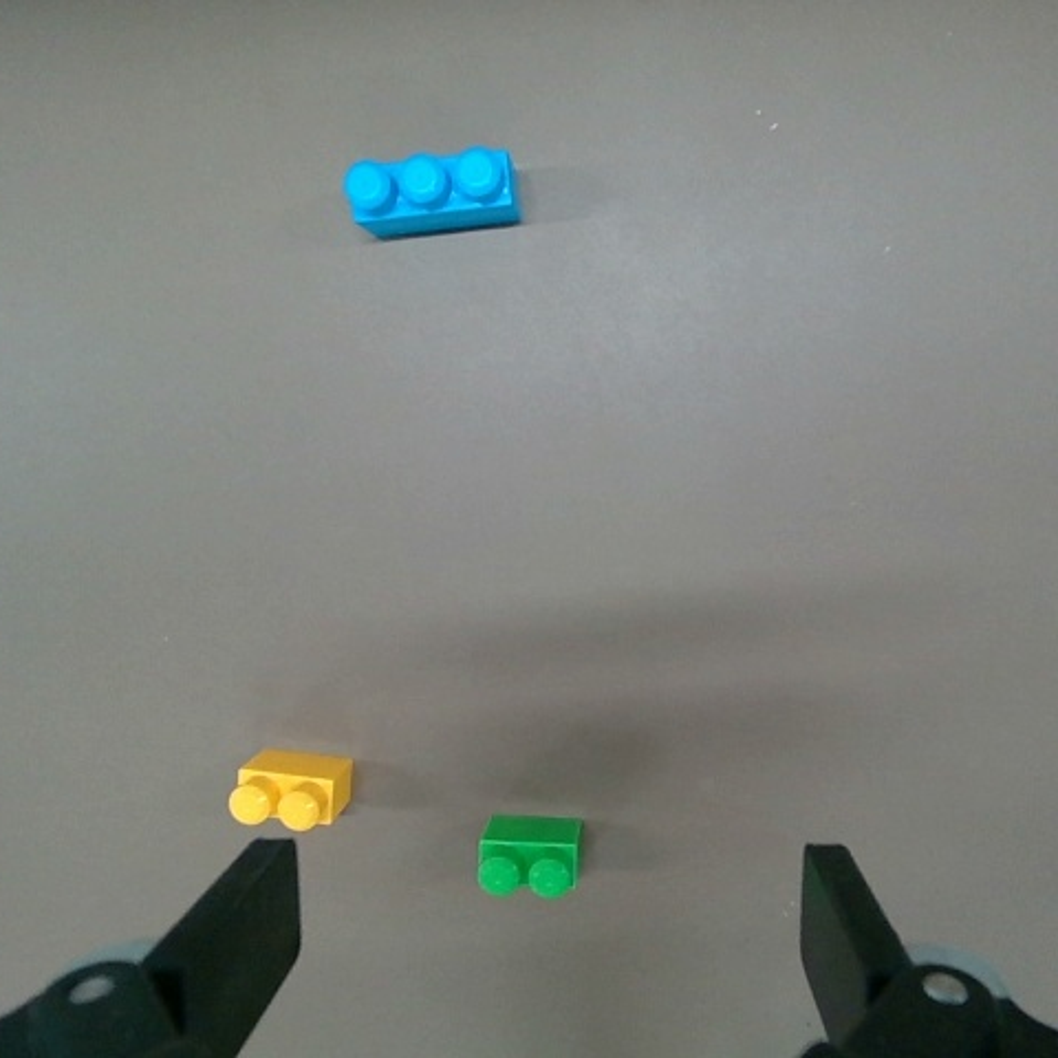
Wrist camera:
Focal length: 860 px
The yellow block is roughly 7.0 cm across.
